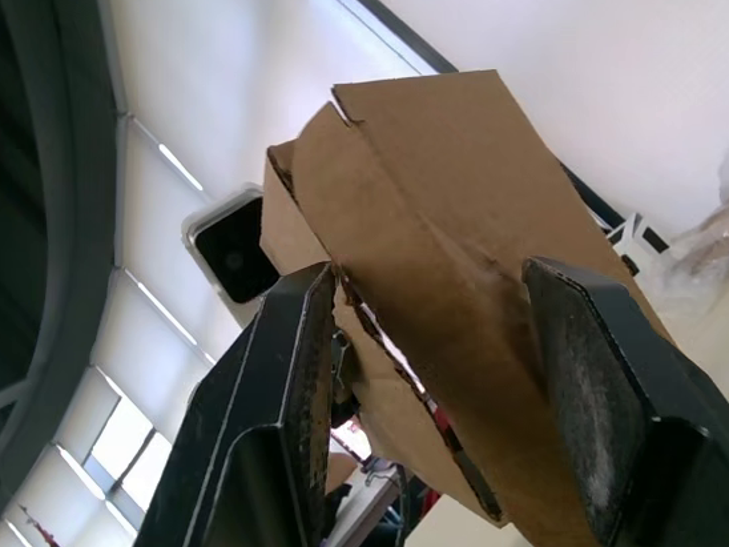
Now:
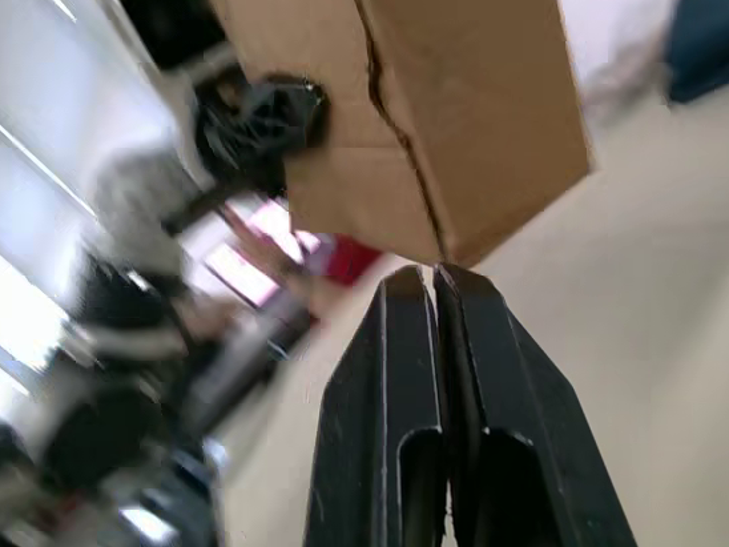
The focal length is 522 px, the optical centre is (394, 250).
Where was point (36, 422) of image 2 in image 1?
out of view
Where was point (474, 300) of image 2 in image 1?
on the gripper
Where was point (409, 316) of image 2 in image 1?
on the gripper
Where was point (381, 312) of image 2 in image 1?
on the gripper
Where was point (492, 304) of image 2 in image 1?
on the gripper
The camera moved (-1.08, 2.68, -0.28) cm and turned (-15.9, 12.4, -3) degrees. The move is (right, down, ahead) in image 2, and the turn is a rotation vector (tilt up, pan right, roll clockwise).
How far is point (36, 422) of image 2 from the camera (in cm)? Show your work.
In image 1: out of view, so can't triangulate
Depth: about 27.0 cm
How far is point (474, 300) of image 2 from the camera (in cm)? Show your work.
In image 1: it moves with the camera, so can't triangulate
Depth: about 7.8 cm
